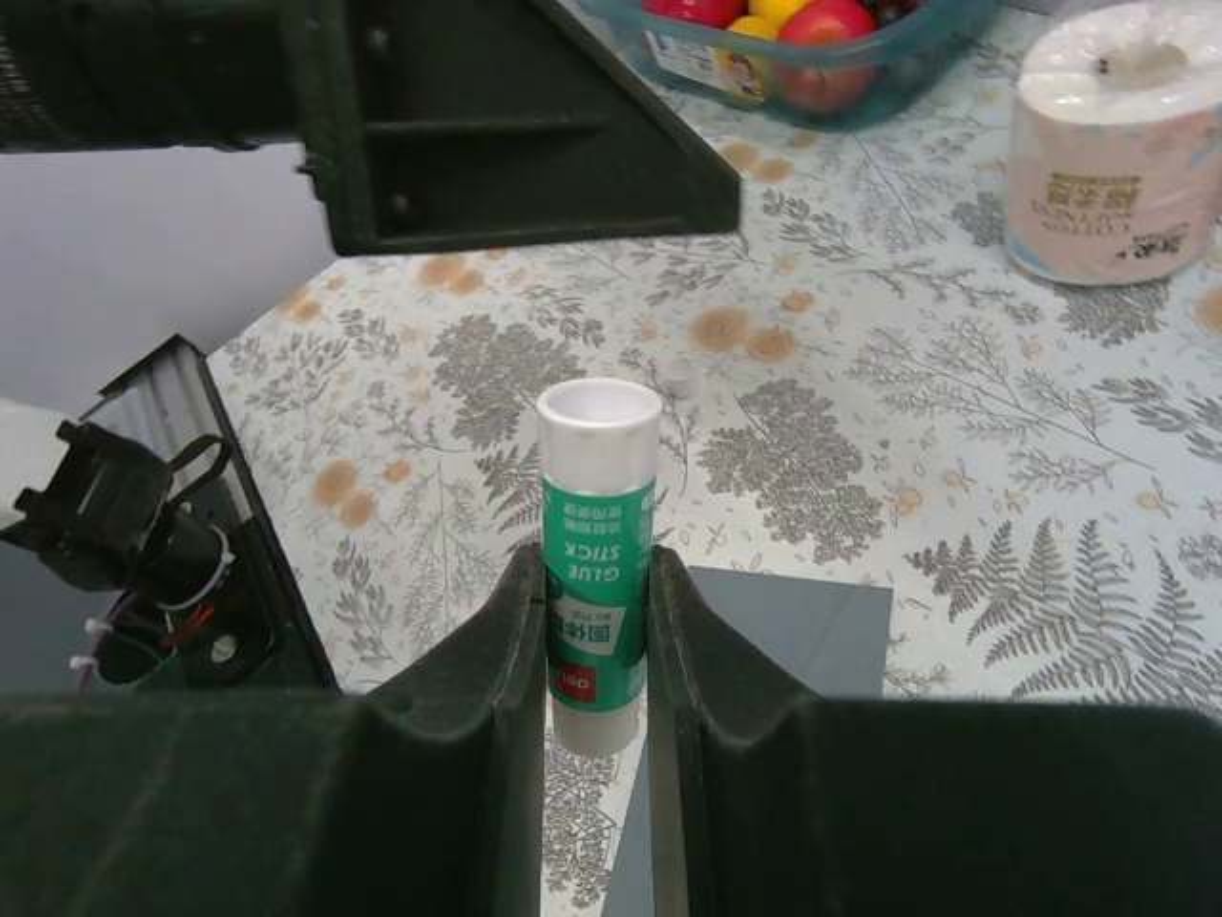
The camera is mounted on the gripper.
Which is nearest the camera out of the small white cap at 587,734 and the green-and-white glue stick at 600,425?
The green-and-white glue stick.
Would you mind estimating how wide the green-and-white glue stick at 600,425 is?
1.7 centimeters.
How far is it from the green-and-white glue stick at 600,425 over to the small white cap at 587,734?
6.2 centimeters.
